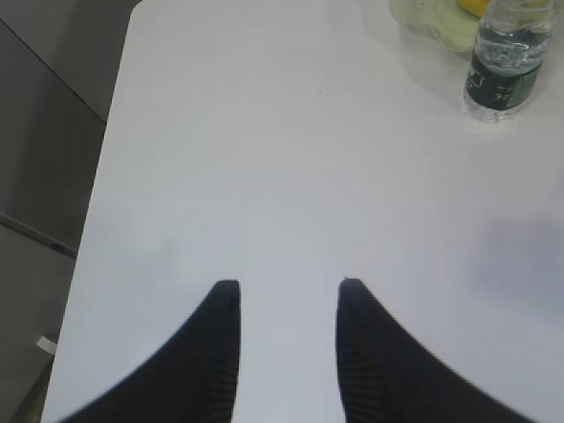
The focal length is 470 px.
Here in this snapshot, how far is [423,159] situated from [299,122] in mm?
141

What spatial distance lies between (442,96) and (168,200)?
0.32 meters

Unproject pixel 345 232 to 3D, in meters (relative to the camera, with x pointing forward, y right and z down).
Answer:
(0.466, 0.063, 0.021)

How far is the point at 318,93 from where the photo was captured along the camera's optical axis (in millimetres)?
537

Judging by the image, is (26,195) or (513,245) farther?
(26,195)

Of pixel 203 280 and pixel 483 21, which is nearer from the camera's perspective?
pixel 483 21

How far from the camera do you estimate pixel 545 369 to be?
0.39 m

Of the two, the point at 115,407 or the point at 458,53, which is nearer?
the point at 115,407

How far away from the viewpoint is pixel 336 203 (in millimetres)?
479

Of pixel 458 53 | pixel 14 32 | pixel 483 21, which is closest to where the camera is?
pixel 483 21

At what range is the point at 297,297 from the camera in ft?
1.48

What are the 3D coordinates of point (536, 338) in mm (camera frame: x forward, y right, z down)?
(397, 210, 104)

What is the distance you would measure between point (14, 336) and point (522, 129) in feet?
3.53

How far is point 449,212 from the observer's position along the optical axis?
0.45m

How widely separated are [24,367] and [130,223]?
31.33 inches

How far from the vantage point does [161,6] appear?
2.131ft

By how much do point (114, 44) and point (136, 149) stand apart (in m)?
0.86

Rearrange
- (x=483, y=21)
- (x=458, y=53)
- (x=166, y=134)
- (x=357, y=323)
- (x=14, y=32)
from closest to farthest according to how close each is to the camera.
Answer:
(x=357, y=323) → (x=483, y=21) → (x=458, y=53) → (x=166, y=134) → (x=14, y=32)

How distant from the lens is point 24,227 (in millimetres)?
1034

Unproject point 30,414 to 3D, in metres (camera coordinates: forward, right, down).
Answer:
(1.119, -0.584, 0.471)

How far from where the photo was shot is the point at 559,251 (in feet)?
1.37

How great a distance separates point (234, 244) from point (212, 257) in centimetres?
2.6

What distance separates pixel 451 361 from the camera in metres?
0.40
